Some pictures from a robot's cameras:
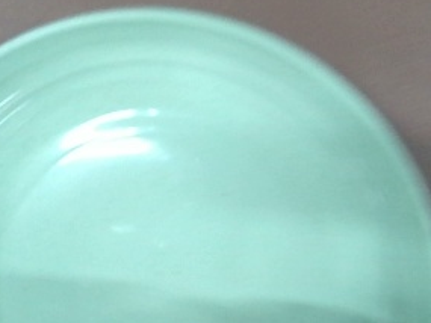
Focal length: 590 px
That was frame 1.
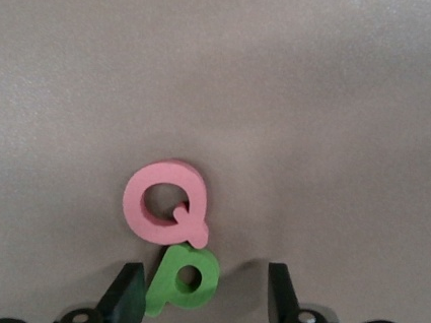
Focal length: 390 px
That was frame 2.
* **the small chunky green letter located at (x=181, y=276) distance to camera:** 6.4 inches
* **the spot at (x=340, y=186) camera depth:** 6.2 inches
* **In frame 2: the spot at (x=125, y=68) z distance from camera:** 5.9 inches
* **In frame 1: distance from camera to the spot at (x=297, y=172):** 8.2 inches
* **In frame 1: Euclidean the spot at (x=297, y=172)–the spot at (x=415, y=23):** 2.7 inches
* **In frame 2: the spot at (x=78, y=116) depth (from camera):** 6.0 inches
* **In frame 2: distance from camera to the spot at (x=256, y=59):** 5.9 inches
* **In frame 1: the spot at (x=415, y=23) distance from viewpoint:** 8.3 inches
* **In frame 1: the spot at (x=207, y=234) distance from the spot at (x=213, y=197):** 0.6 inches
